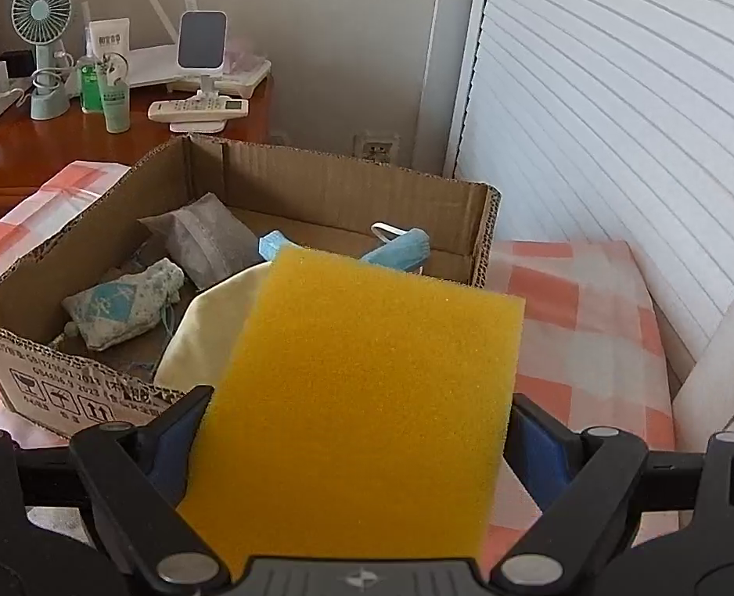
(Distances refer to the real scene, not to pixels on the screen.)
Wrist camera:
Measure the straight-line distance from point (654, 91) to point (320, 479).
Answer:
It comes to 47.1 cm.
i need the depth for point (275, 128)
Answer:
Approximately 103.5 cm.
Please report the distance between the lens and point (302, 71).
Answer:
Looks like 96.7 cm.
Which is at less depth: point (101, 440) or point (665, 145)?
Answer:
Point (101, 440) is the nearer one.
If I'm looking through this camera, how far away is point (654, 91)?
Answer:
Depth: 44.1 cm.
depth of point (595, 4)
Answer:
It's roughly 51.9 cm from the lens.
